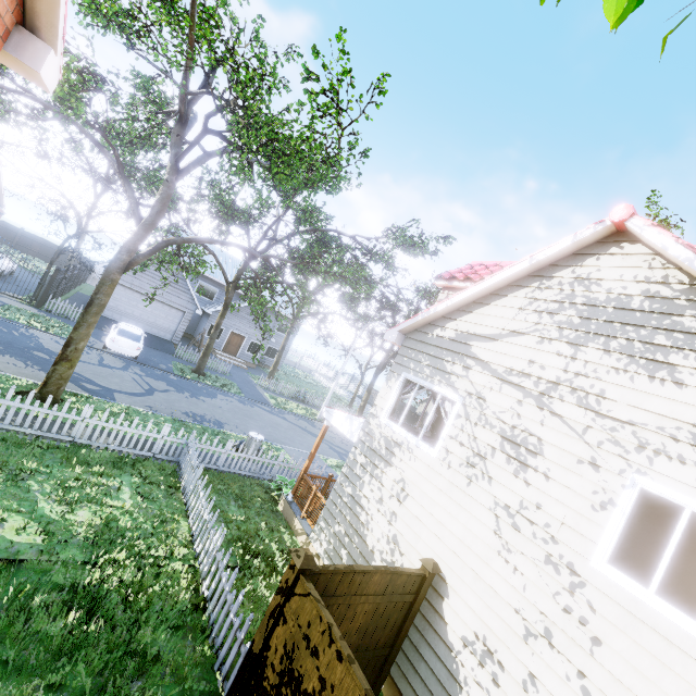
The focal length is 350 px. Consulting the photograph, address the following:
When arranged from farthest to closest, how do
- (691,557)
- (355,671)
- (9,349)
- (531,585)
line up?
(9,349) > (691,557) > (531,585) > (355,671)

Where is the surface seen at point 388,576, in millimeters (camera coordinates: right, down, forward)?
(665, 3734, 5676)

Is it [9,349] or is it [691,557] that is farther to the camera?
[9,349]

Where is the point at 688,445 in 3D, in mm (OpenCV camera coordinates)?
(4432, 1265, 4523)

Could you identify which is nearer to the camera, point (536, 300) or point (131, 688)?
point (131, 688)

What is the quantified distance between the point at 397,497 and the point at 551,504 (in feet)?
10.4

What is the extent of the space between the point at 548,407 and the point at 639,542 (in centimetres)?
355

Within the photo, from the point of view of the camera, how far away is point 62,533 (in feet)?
20.9

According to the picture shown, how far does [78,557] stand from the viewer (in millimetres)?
6055

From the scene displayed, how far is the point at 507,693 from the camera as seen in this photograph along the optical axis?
4949 millimetres

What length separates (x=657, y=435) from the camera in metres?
4.79

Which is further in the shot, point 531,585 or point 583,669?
point 531,585

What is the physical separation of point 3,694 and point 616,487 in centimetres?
804

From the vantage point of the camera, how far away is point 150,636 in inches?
209

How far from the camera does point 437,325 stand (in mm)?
8703

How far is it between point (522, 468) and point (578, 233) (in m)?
4.43

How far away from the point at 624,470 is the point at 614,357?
1727mm

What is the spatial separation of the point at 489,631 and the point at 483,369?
441 centimetres

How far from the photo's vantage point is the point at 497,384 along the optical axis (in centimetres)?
688

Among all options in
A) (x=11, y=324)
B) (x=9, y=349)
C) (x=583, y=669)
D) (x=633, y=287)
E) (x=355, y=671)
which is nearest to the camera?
(x=355, y=671)

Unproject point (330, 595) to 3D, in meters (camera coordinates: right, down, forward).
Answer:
(-0.26, 3.62, 5.09)

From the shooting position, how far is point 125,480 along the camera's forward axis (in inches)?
345

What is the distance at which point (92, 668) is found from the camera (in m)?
4.56
